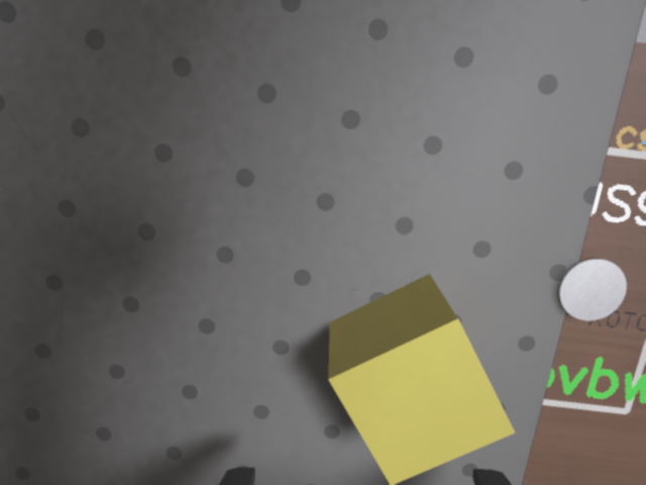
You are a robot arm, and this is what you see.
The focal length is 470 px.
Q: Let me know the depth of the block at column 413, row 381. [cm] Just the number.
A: 13
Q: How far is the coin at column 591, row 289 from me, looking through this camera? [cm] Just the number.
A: 16
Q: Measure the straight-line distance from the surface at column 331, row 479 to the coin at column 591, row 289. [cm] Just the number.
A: 12
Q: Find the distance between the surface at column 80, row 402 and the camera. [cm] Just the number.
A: 17
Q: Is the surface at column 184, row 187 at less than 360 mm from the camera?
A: yes
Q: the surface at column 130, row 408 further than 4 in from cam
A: yes
